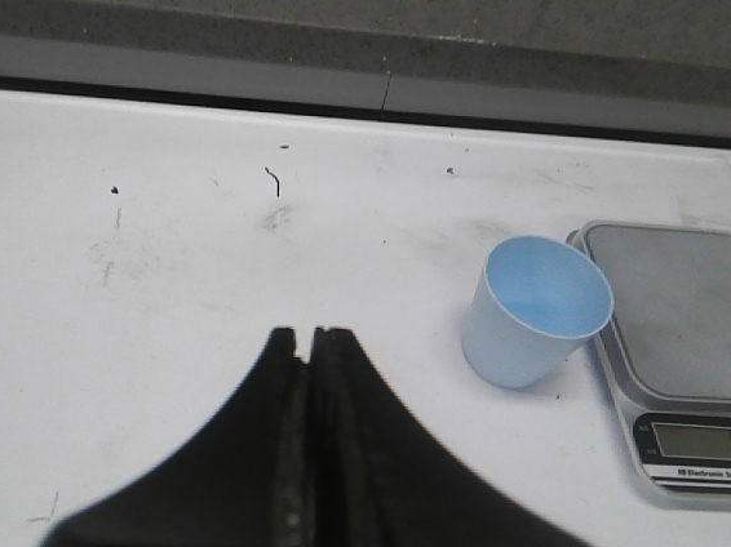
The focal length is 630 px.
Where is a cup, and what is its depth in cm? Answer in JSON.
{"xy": [543, 299], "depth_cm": 43.2}
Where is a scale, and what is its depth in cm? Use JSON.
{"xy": [663, 348], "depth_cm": 41.1}
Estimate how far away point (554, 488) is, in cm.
38.1
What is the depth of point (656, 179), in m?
0.579
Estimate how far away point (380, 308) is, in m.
0.452
